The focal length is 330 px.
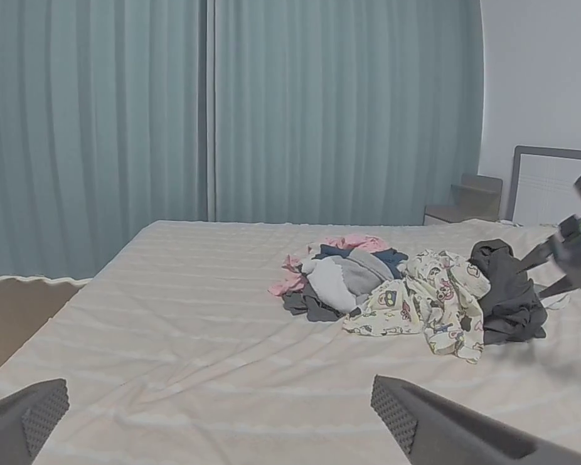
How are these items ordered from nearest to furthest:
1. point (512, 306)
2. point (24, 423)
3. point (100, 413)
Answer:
point (24, 423) < point (100, 413) < point (512, 306)

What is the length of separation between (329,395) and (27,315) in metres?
1.533

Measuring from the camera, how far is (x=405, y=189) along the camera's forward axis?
6.479ft

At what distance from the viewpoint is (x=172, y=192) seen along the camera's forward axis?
163.9cm

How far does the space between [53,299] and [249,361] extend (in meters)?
1.506

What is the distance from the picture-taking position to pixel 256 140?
167.2cm

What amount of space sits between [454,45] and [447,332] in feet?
6.359

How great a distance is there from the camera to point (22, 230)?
1480 mm

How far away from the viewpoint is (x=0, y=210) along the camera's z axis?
140.2 cm

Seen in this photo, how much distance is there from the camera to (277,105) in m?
1.653

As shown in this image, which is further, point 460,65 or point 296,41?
point 460,65

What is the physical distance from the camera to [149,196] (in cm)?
162.4

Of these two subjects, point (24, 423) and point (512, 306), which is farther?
point (512, 306)

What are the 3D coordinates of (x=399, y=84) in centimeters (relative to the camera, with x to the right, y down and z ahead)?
(66.0, -84.1, 179.0)

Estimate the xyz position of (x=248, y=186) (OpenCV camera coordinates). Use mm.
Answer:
(-219, -249, 1723)

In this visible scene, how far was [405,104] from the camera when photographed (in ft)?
6.000

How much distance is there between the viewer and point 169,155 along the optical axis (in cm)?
158.4

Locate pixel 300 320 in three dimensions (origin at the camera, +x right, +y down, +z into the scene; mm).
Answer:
(26, 191, 703)

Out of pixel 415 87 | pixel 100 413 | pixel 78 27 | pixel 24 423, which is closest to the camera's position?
pixel 24 423

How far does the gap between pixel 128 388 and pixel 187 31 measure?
164.1 centimetres

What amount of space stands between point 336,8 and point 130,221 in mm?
1645

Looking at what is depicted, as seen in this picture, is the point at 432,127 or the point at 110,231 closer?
the point at 110,231

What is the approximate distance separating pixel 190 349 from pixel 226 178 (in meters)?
1.234
